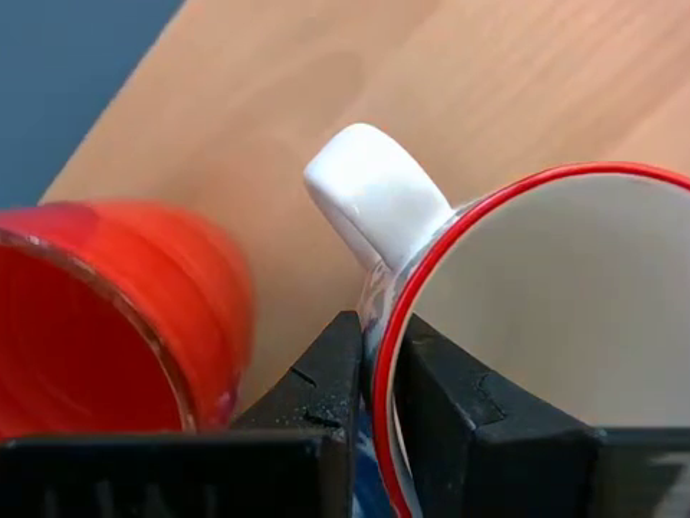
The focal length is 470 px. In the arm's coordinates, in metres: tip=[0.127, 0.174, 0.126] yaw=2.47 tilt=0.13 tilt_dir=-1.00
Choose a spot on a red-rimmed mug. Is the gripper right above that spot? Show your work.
Red-rimmed mug: at (604, 317)
Going straight down, the gripper lands at: (387, 339)
Gap right in the image ≈ 0.055 m
Gap up in the image ≈ 0.002 m
Image right, in the arm's axes = (cos(yaw), sin(yaw)) = (cos(2.47), sin(2.47)) = (-0.783, 0.622)
Image up, in the arm's axes = (-sin(yaw), cos(yaw)) = (-0.622, -0.783)
Move = gap right * image right + gap up * image up = 0.055 * (-0.783, 0.622) + 0.002 * (-0.622, -0.783) = (-0.044, 0.033) m
Target = tip + move = (0.127, 0.174) + (-0.044, 0.033) = (0.083, 0.207) m
Distance to move = sqrt((-0.044)^2 + 0.033^2) = 0.055 m
Lined up (within 0.02 m)? 0.055 >= 0.02, so no
